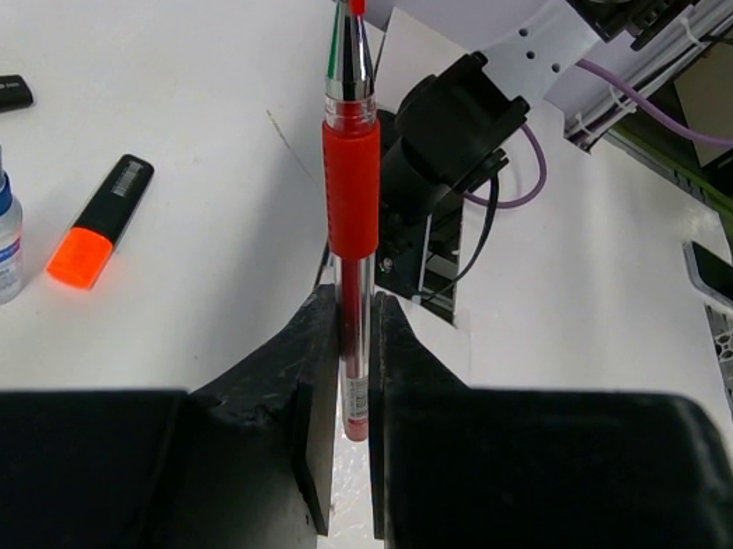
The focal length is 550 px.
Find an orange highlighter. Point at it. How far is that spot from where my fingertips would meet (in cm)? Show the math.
Where the fingertips would meet: pixel (355, 304), depth ≈ 14.9 cm
Orange highlighter: pixel (80, 258), depth ≈ 33.3 cm
Forward = object depth − fingertip depth = 33.3 − 14.9 = 18.4 cm
Right of the fingertips ≈ -17.5 cm
Down from the fingertips ≈ -0.7 cm
Distance = √(forward² + right² + down²) = √(18.4² + (-17.5)² + (-0.7)²) = 25.4 cm
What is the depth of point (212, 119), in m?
0.456
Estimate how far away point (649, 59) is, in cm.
65.0
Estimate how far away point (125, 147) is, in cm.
40.3
